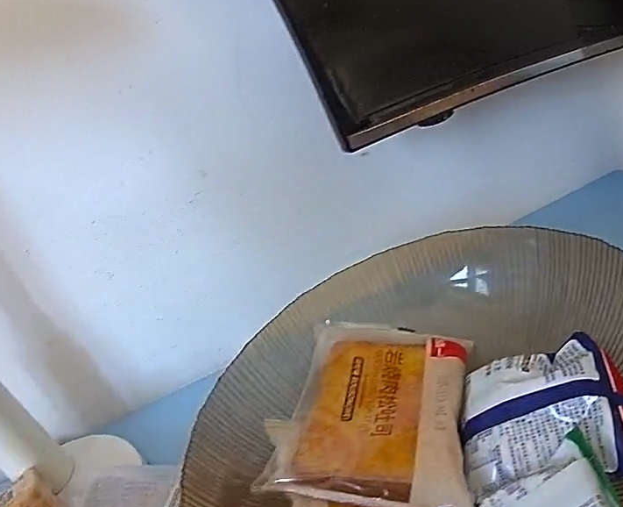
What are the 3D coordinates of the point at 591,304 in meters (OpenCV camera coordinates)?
(0.158, 0.020, 0.272)

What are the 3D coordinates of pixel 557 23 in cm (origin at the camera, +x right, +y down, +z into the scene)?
(16.8, -15.6, 30.8)

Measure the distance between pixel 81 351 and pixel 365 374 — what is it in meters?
0.25

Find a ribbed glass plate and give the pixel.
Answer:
(455, 245)

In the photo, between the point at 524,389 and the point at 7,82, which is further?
the point at 7,82

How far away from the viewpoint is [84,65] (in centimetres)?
33.8

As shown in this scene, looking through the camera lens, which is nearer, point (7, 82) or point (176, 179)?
point (7, 82)

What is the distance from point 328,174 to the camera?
0.42m

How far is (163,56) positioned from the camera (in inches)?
13.93

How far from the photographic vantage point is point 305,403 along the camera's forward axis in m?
0.27

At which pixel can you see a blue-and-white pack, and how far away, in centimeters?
[551, 407], 23.1 centimeters

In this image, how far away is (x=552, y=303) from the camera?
29.4 cm

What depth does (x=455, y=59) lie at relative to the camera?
301mm

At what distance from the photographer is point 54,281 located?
1.259 feet

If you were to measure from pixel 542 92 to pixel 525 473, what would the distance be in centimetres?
35.1

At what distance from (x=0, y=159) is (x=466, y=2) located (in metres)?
0.33

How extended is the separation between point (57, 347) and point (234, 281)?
157 millimetres

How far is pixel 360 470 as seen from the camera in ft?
0.76

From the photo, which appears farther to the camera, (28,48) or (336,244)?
(336,244)
